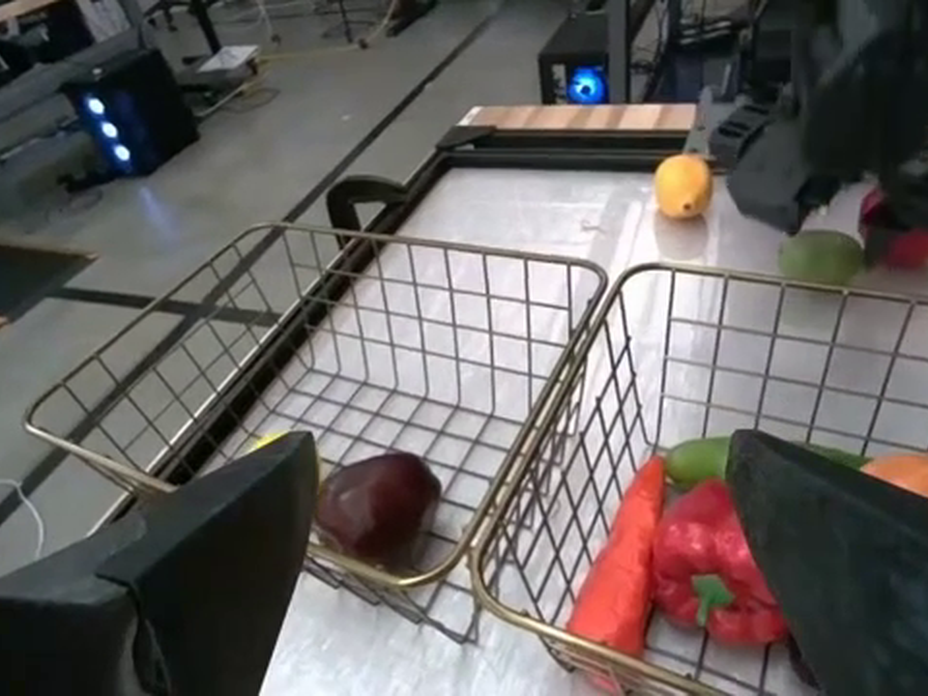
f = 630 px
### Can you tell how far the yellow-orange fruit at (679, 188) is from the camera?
around 59.6 centimeters

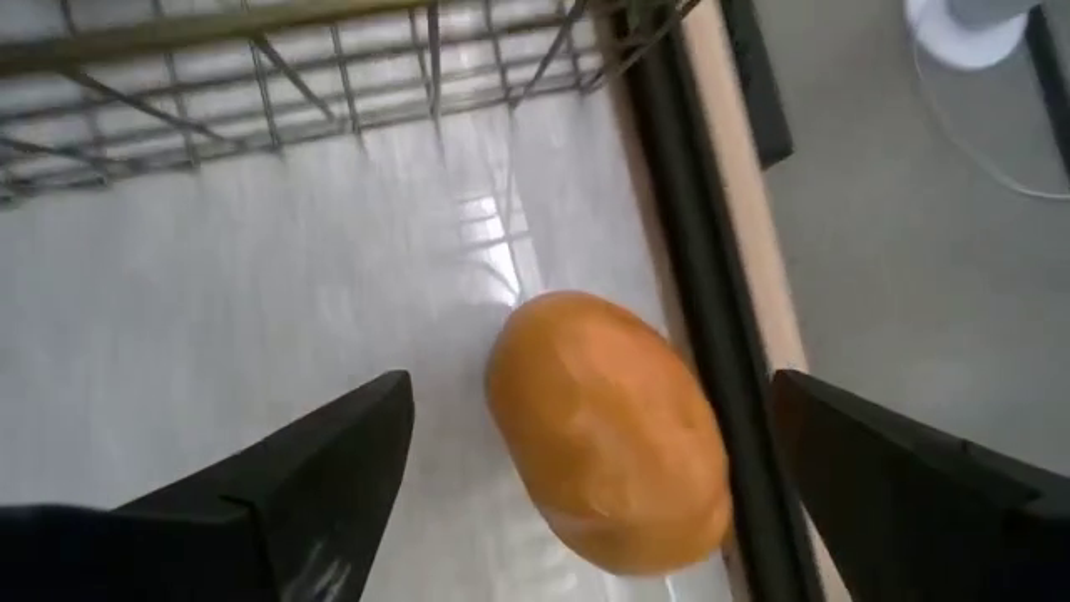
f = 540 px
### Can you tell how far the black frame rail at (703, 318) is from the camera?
around 21.6 centimeters

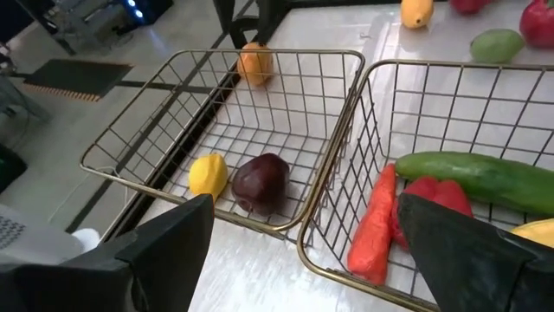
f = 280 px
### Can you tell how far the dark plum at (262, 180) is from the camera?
around 32.1 centimeters

